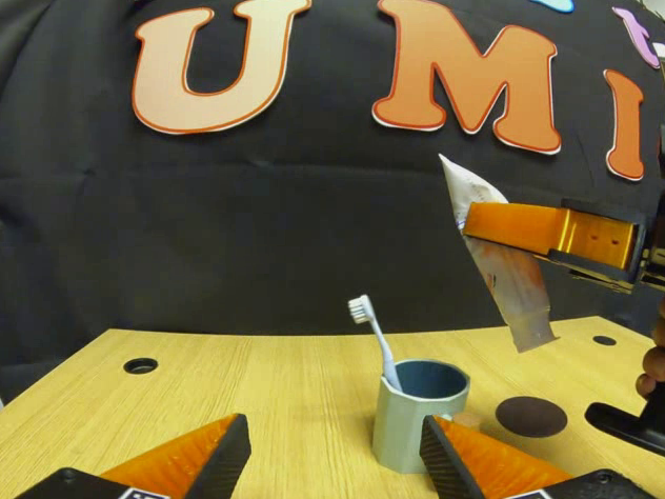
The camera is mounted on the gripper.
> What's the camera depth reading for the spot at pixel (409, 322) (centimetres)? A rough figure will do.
61 cm.
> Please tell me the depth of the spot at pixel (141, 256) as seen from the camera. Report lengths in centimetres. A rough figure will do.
54 cm.
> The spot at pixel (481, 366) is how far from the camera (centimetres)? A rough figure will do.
47 cm.
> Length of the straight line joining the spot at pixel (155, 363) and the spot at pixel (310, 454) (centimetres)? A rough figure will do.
32 cm.
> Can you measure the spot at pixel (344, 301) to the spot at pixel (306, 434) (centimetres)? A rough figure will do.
30 cm.
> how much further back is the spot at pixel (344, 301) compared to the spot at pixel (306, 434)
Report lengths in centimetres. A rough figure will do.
27 cm.
